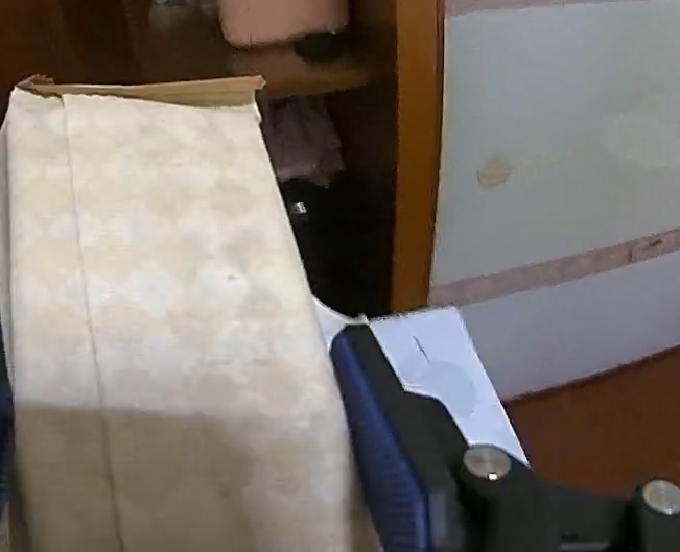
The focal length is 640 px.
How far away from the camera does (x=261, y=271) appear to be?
110mm

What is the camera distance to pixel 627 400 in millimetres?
1223

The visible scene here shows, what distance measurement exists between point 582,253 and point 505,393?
0.347m

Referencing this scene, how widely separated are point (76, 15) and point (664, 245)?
1.234 meters

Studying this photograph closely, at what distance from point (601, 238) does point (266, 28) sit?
2.047 ft

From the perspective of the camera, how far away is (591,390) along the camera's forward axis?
4.095 feet

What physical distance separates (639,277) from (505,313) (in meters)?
0.285

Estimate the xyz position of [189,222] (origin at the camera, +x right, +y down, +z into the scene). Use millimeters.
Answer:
(-26, -9, 110)

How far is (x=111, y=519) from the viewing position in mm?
84

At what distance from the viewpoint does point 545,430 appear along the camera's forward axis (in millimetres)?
1189

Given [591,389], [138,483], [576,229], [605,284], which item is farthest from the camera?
[591,389]

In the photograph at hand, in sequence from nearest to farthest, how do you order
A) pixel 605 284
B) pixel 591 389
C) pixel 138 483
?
1. pixel 138 483
2. pixel 605 284
3. pixel 591 389

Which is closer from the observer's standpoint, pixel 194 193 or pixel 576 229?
pixel 194 193

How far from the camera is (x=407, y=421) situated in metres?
0.095

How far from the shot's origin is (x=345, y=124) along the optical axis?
0.997m

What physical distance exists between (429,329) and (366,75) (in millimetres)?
390

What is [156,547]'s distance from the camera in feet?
0.276

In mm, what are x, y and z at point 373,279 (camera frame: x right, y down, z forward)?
(52, 6, 998)

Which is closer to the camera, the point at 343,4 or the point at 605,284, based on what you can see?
the point at 343,4

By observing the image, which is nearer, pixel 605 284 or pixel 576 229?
pixel 576 229

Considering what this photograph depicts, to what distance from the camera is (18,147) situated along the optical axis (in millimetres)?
106

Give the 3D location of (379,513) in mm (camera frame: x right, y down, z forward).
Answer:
(7, 35, 90)

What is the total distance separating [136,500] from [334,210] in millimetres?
1038
